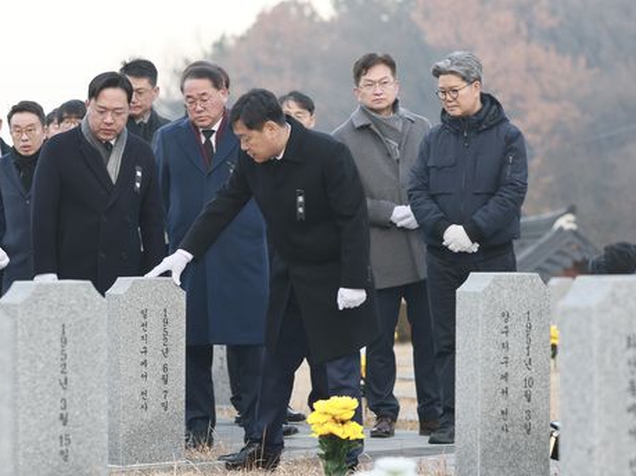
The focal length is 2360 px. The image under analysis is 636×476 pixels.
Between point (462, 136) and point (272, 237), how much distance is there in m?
2.07

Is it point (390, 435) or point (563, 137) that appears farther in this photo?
point (563, 137)

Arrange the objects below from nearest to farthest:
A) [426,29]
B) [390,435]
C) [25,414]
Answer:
1. [25,414]
2. [390,435]
3. [426,29]

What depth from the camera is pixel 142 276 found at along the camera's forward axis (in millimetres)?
13203

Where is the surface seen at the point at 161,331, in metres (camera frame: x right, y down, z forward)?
(-0.82, 0.49, 12.33)

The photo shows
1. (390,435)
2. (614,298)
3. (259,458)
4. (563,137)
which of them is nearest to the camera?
(614,298)

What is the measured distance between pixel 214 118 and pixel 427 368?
219cm

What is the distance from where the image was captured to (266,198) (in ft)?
38.0

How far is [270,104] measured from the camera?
1111 centimetres

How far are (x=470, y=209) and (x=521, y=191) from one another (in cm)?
31

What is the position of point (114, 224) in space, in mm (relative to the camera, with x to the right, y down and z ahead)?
(-1117, -72, 12913)

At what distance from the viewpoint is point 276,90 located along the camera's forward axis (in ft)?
256

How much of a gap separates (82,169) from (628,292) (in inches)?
212

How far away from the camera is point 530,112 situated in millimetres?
67074

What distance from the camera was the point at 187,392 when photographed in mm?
13602

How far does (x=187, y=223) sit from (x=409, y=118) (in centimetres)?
191

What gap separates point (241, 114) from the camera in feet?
36.4

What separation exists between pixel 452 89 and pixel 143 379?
2.52 m

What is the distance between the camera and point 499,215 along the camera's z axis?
13.0m

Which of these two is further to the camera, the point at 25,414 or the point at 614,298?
the point at 25,414

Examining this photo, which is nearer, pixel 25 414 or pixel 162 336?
pixel 25 414

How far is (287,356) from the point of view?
38.5ft

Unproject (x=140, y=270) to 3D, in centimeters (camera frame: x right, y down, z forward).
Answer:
(-100, 18, 1324)
